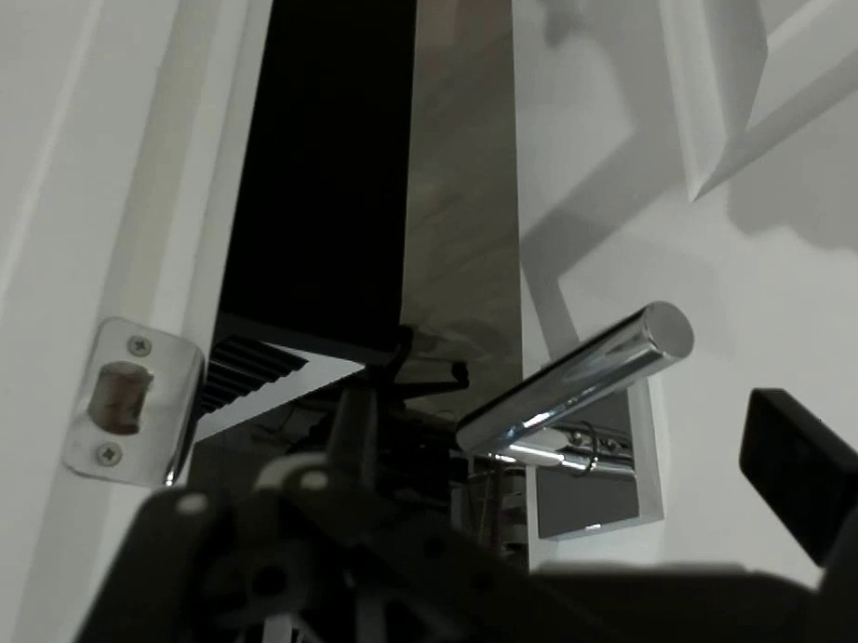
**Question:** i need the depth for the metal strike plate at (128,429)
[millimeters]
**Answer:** Depth: 245mm.

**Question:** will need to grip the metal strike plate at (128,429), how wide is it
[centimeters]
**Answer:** Approximately 3.9cm.

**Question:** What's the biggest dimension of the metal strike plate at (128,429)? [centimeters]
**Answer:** I'd say 5.8cm.

